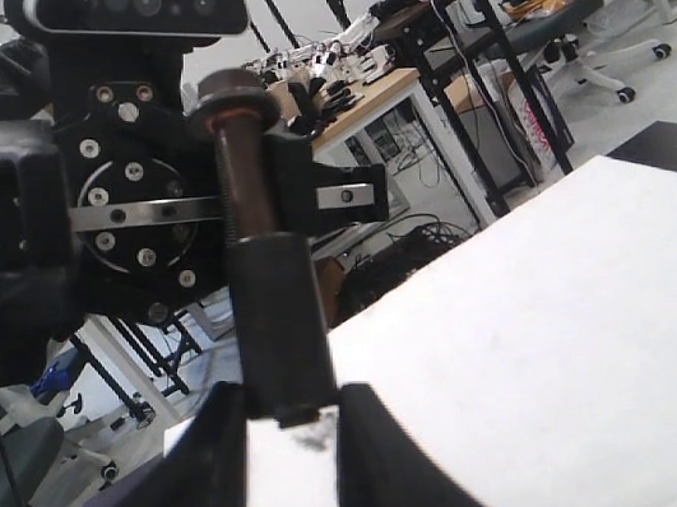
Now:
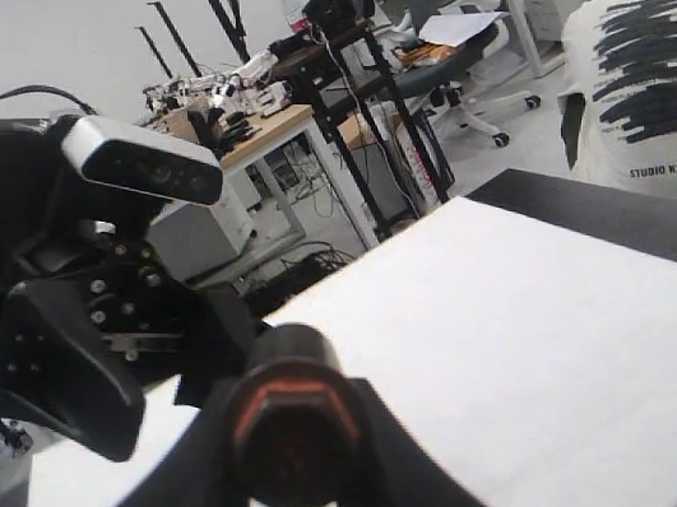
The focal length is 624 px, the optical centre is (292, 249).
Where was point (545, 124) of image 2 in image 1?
[676, 74]
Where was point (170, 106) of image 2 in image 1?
[268, 80]
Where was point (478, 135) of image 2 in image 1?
[600, 91]
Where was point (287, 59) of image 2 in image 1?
[389, 20]
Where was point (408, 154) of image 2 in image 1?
[521, 116]
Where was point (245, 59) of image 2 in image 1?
[345, 24]
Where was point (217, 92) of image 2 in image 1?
[317, 61]
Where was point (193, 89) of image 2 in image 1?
[291, 61]
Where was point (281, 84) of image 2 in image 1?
[383, 48]
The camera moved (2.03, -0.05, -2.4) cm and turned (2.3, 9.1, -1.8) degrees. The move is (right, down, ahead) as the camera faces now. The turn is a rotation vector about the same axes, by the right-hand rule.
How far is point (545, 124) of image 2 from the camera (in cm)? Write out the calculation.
Match in image 1: (676, 74)
Lens distortion: small
Without the rotation = (676, 74) rotated by (-2.3, -9.1, 1.8) degrees = (552, 123)
Parallax in x = 552 - 545 = 7 px, too small to triangulate
Depth: about 268.8 cm
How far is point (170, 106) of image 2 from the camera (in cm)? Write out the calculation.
Match in image 1: (268, 80)
Lens distortion: small
Without the rotation = (268, 80) rotated by (-2.3, -9.1, 1.8) degrees = (173, 102)
Parallax in y = 102 - 106 = -4 px, too small to triangulate
Depth: about 339.7 cm
